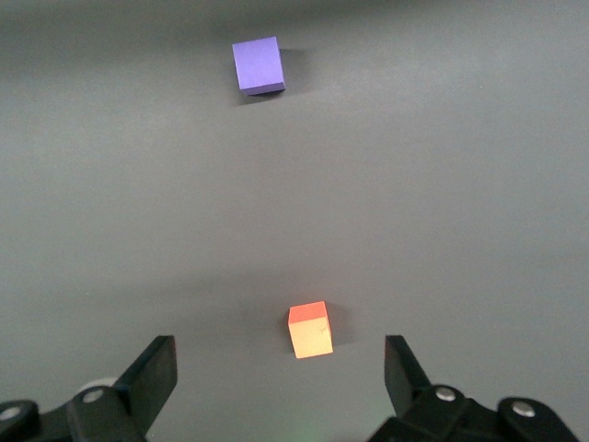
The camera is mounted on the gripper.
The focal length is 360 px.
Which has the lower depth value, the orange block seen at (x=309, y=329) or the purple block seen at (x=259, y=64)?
The purple block
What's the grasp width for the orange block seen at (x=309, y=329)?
Approximately 2.5 in
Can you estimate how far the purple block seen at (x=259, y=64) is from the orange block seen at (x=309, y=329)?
Approximately 15.7 in
